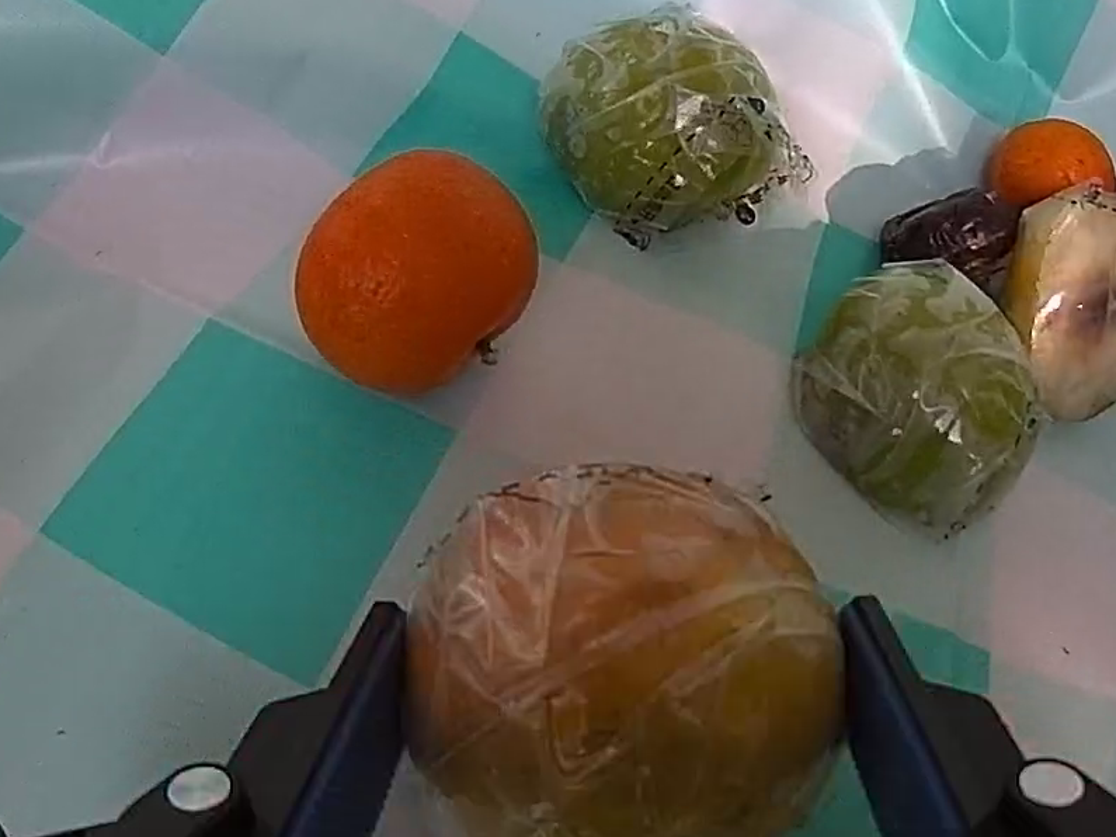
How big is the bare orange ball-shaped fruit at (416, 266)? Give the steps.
Actual size ≈ 4.3 cm
Endpoints: (320, 355), (504, 186)
Size in the image = √((504 - 320)² + (355 - 186)²) = 250 px
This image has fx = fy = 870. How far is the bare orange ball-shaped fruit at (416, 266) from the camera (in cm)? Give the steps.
Distance from the camera = focal length · actual size / size in the image = 870 · 4.3 / 250 = 15.0 cm
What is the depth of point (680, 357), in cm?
19.0
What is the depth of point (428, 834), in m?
0.113
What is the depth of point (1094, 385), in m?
0.206
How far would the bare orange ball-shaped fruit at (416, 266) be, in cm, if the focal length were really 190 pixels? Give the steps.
Distance from the camera = focal length · actual size / size in the image = 190 · 4.3 / 250 = 3.3 cm
